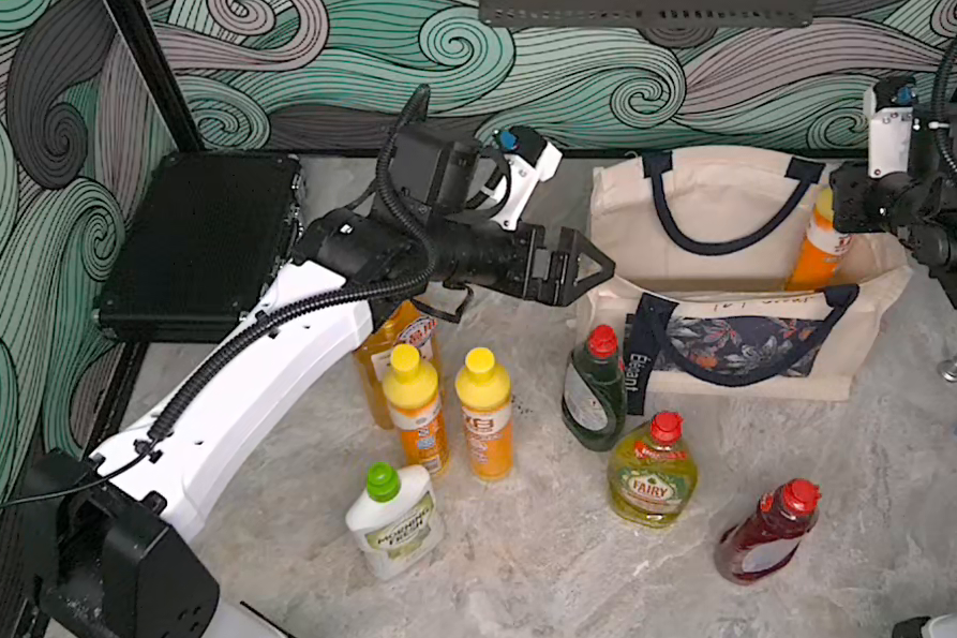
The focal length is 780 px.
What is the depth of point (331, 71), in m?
1.16
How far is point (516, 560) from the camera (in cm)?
84.3
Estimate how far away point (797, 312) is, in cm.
86.0
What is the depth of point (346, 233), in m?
0.55
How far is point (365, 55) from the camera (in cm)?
114.8
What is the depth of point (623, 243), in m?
0.98
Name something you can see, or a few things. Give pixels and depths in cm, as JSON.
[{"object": "white bottle green cap", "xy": [397, 524], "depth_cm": 74.7}]
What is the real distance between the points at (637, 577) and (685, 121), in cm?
69.0
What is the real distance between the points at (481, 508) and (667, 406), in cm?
25.6
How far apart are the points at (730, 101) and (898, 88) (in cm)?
50.5
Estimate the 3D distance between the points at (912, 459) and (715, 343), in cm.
27.7
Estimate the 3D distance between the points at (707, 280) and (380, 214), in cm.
52.5
